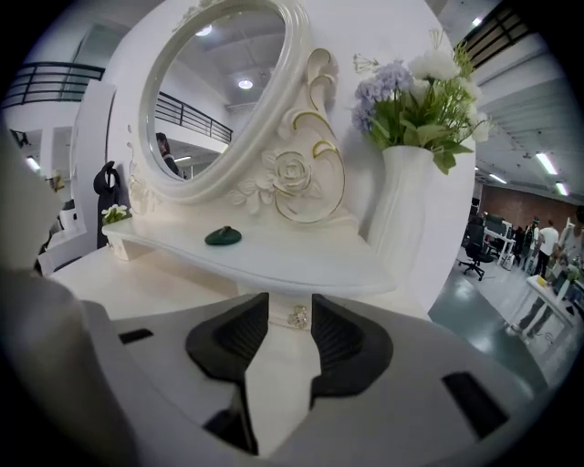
- From the camera, how far is point (198,203)? Tell me briefly.
- Somewhere near 262 millimetres.
- which one closer to camera, point (192,195) or point (335,114)? Tell me briefly.
- Point (335,114) is closer.
- I'm trying to tell which is farther from the camera, point (196,217) or point (326,131). Tell me briefly.
- Point (196,217) is further.
- Point (193,297) is how far from the camera? Tell me briefly.
- Approximately 193 millimetres.
- Camera-to-point (285,202) range? Tell me briefly.
- Maybe 230 millimetres.
- Measure the straight-line distance from point (198,203) to point (326,131). Tell me briefly.
- It comes to 284 millimetres.
